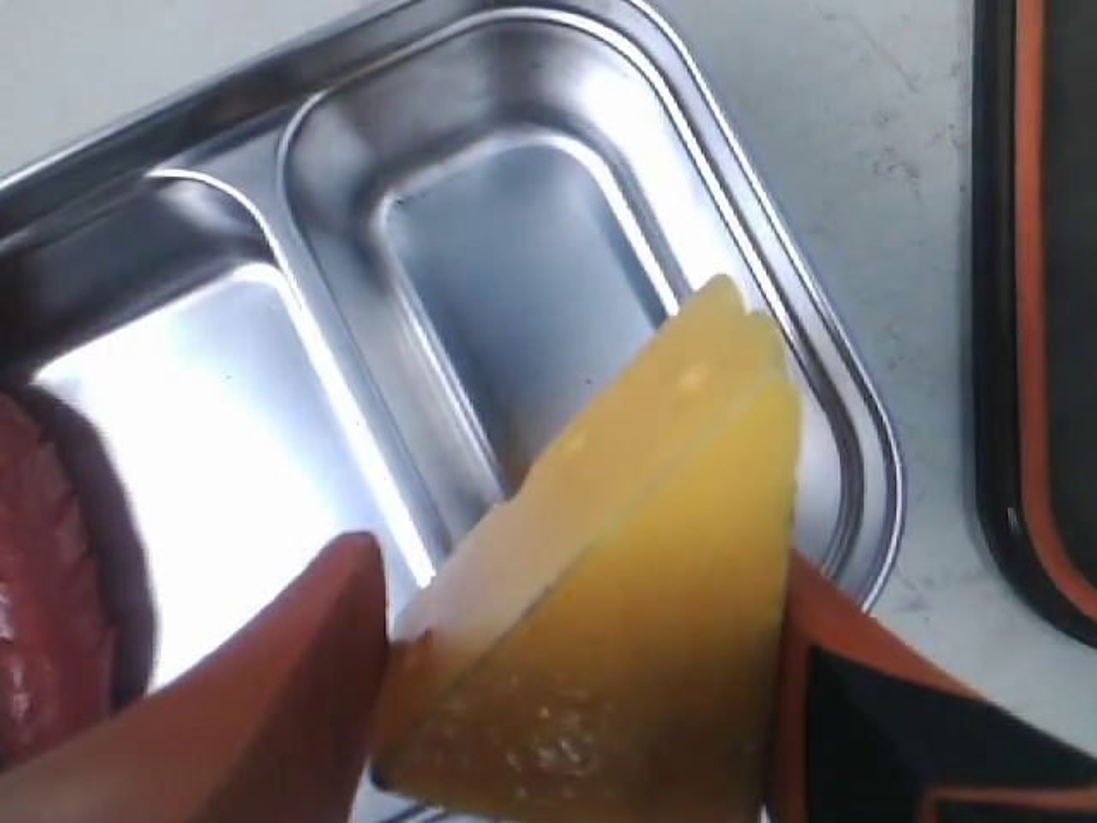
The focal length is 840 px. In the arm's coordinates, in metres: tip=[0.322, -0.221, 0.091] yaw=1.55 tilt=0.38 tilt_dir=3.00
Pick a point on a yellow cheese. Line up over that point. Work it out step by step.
Yellow cheese: at (624, 600)
Where the gripper would land: (557, 598)
Gap right in the image ~ 0.005 m
Gap up in the image ~ 0.006 m
Image right, in the arm's axes = (cos(yaw), sin(yaw)) = (cos(1.55), sin(1.55)) = (0.021, 1.000)
Image up, in the arm's axes = (-sin(yaw), cos(yaw)) = (-1.000, 0.021)
Move = gap right * image right + gap up * image up = 0.005 * (0.021, 1.000) + 0.006 * (-1.000, 0.021) = (-0.006, 0.005) m
New position = tip + move = (0.322, -0.221) + (-0.006, 0.005) = (0.316, -0.216) m
Length of the move = sqrt((-0.006)**2 + 0.005**2) = 0.008 m
Lined up to begin with (within 0.02 m)? 0.008 < 0.02, so yes
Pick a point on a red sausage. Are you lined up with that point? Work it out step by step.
Red sausage: at (40, 583)
Where the gripper would land: (557, 598)
Gap right in the image ~ -0.114 m
Gap up in the image ~ -0.016 m
Image right, in the arm's axes = (cos(yaw), sin(yaw)) = (cos(1.55), sin(1.55)) = (0.021, 1.000)
Image up, in the arm's axes = (-sin(yaw), cos(yaw)) = (-1.000, 0.021)
Move = gap right * image right + gap up * image up = -0.114 * (0.021, 1.000) + (-0.016) * (-1.000, 0.021) = (0.014, -0.114) m
New position = tip + move = (0.322, -0.221) + (0.014, -0.114) = (0.336, -0.335) m
Length of the move = sqrt(0.014**2 + (-0.114)**2) = 0.115 m
Lined up (within 0.02 m)? 0.115 >= 0.02, so no
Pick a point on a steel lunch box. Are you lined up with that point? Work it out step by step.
Steel lunch box: at (851, 451)
Where the gripper would land: (557, 598)
Gap right in the image ~ 0.059 m
Gap up in the image ~ 0.017 m
Image right, in the arm's axes = (cos(yaw), sin(yaw)) = (cos(1.55), sin(1.55)) = (0.021, 1.000)
Image up, in the arm's axes = (-sin(yaw), cos(yaw)) = (-1.000, 0.021)
Move = gap right * image right + gap up * image up = 0.059 * (0.021, 1.000) + 0.017 * (-1.000, 0.021) = (-0.016, 0.059) m
New position = tip + move = (0.322, -0.221) + (-0.016, 0.059) = (0.306, -0.162) m
Length of the move = sqrt((-0.016)**2 + 0.059**2) = 0.061 m
Lined up (within 0.02 m)? 0.061 >= 0.02, so no
